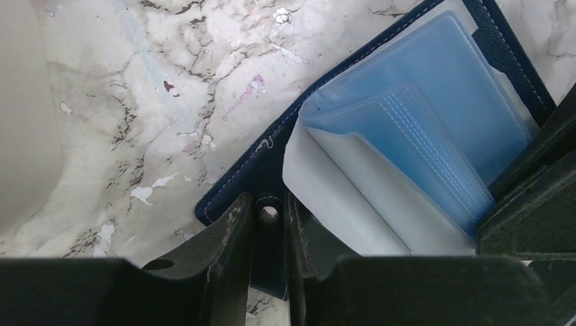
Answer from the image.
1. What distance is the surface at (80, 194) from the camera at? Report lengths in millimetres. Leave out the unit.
133
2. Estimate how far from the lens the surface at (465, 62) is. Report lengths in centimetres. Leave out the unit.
12.3
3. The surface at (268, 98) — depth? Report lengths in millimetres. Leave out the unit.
156
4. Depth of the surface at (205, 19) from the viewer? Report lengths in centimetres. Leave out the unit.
14.4
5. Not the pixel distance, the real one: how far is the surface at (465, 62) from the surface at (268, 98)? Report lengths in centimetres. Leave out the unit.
8.2
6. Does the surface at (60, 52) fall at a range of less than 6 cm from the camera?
No
